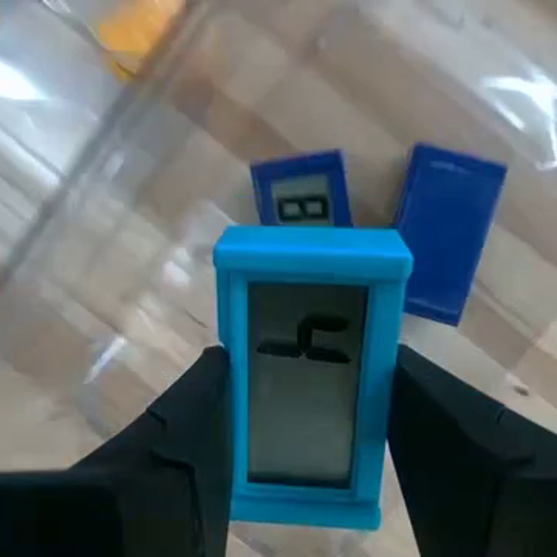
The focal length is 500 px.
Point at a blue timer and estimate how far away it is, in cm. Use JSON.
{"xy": [310, 280], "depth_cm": 9.2}
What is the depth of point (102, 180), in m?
0.207
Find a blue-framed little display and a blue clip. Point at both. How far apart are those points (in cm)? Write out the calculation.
Blue-framed little display: at (299, 183), depth ≈ 18.7 cm
Blue clip: at (454, 183), depth ≈ 18.1 cm
Offset in the image plane ≈ 5.6 cm
Depth offset = 18.7 − 18.1 = 0.6 cm
Straight-line distance = √(offset in the image plane² + depth offset²) = √(5.6² + 0.6²) = 5.6 cm
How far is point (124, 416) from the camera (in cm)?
22.0
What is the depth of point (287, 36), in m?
0.196
